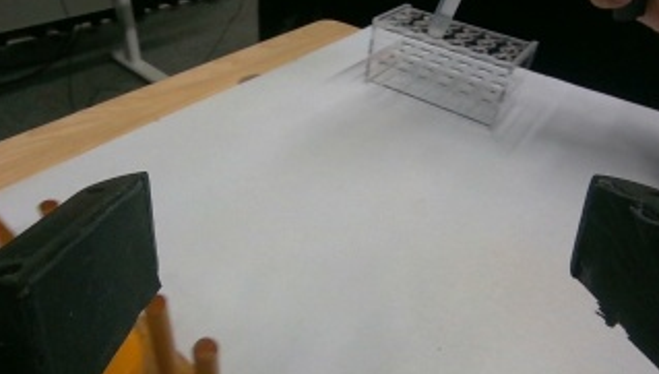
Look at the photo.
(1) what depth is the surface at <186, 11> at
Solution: 92.7 in
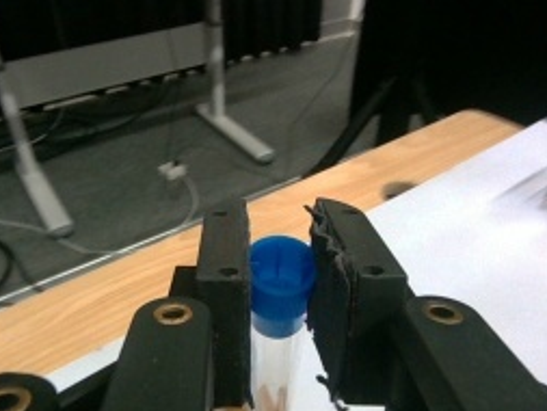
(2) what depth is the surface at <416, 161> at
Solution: 22.7 in
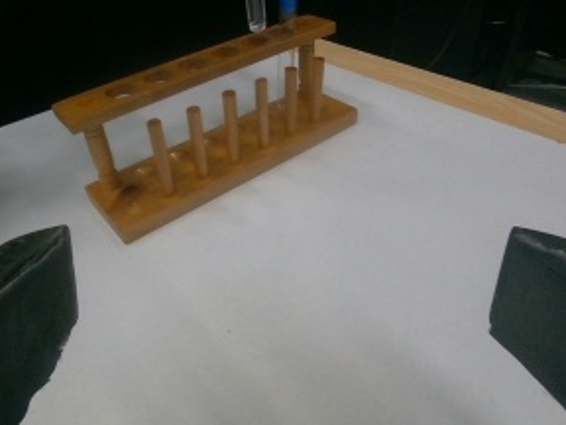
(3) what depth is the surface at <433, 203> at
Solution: 12.6 in
